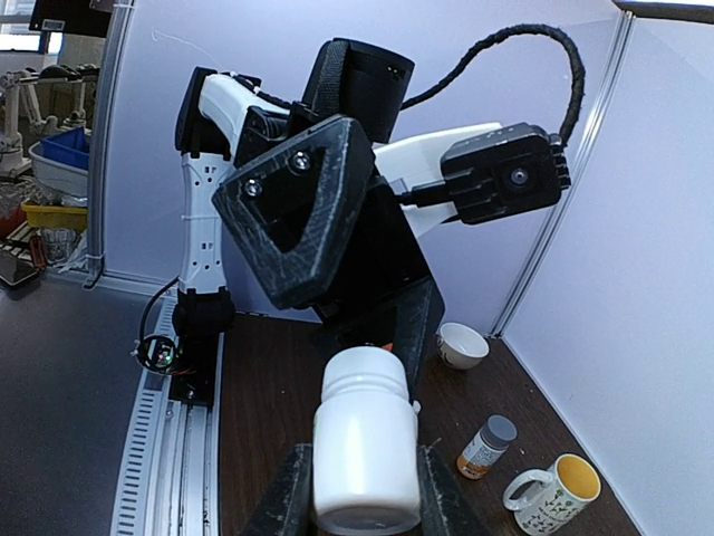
<question>Let me know the depth of the spot at pixel (174, 265).
[A] 0.44 m
[B] 0.71 m
[C] 1.14 m</question>
<answer>[B]</answer>
<question>Along the viewing direction, how far away is the spot at pixel (649, 105)?
[A] 0.63 m
[B] 1.36 m</question>
<answer>[A]</answer>
<question>Work out whether the spot at pixel (604, 69) or the spot at pixel (657, 37) is the more distant one.
[A] the spot at pixel (657, 37)
[B] the spot at pixel (604, 69)</question>
<answer>[B]</answer>
<question>camera to the spot at pixel (616, 327) longer than camera to the spot at pixel (262, 104)?
[A] No
[B] Yes</question>
<answer>[B]</answer>
<question>Tell me how far into the scene the spot at pixel (347, 491) sits, measured from the camera.
[A] 0.07 m
[B] 0.12 m</question>
<answer>[A]</answer>
<question>Calculate the distance from the spot at pixel (604, 69) to the spot at pixel (616, 327).
[A] 1.12 m
[B] 0.62 m
[C] 3.61 m
[D] 2.01 m</question>
<answer>[B]</answer>
<question>The spot at pixel (657, 37) from the spot at pixel (174, 265), distance?
[A] 1.88 m
[B] 1.21 m</question>
<answer>[B]</answer>
